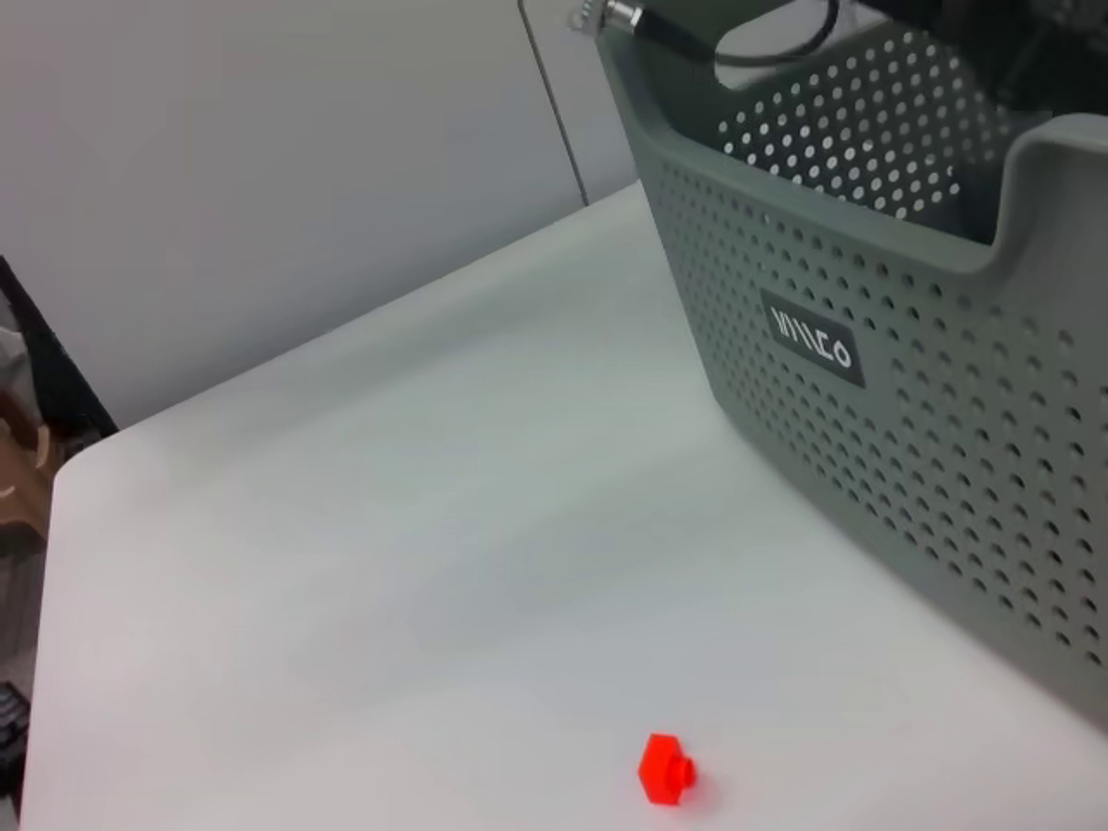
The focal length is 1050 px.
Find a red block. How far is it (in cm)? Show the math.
Location: (667, 767)
Edges: (641, 761), (695, 781)
Span in the image = sqrt((695 - 641)**2 + (781 - 761)**2) = 58 px
True span ~ 1.9 cm
Depth = focal length * true span / span in the image = 1050 * 1.9 / 58 = 34.4 cm
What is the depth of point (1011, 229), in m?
0.220
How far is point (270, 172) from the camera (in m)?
0.737
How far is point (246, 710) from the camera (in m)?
0.444
